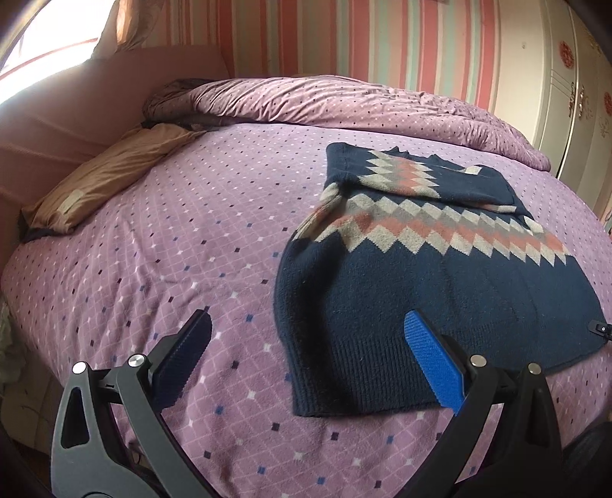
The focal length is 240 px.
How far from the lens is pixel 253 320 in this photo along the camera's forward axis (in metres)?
0.225

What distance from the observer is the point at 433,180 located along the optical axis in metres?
0.422

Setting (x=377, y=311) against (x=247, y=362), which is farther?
(x=377, y=311)

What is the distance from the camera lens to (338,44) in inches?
48.97

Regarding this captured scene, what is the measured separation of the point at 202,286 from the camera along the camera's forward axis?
0.829 ft

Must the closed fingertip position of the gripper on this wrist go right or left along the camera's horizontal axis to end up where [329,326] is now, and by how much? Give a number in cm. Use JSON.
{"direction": "right", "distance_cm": 2.2}

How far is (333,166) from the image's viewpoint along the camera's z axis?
1.455 feet

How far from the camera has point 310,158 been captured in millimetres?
571

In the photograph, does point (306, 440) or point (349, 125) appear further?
point (349, 125)

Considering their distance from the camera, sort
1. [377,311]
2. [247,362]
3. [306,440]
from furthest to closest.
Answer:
1. [377,311]
2. [247,362]
3. [306,440]

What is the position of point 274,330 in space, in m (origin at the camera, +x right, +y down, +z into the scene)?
(-0.031, 0.082, 0.218)

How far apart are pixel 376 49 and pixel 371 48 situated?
3.8 cm

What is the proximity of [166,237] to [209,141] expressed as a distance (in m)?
0.564

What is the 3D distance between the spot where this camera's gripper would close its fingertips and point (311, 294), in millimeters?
104

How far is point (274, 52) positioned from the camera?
134.2cm

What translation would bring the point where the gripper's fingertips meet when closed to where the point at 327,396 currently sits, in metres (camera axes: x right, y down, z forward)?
(0.018, 0.085, 0.029)

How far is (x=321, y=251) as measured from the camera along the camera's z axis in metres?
0.271

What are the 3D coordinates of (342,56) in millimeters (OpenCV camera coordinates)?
(272, -1378, 1309)

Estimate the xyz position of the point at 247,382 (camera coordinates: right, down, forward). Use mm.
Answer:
(-53, 124, 185)

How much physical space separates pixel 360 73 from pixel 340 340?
1.831 meters

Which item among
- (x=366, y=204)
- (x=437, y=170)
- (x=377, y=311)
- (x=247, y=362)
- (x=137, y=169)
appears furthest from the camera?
(x=137, y=169)

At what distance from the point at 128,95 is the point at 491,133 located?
5.430 feet

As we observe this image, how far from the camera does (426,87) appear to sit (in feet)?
4.339

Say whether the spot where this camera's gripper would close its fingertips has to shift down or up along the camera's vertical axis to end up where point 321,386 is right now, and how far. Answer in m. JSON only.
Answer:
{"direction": "down", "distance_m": 0.079}

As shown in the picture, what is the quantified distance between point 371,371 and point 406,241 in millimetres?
183

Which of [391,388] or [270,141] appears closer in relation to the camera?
[391,388]

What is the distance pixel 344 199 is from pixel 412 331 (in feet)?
0.963
